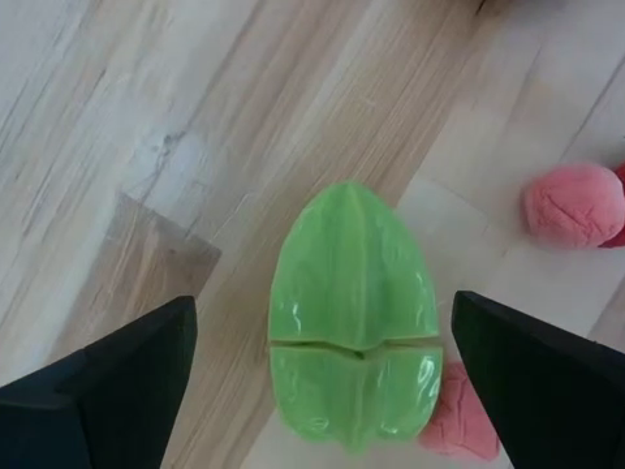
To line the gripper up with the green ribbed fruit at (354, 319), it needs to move 0.3 in to the right.
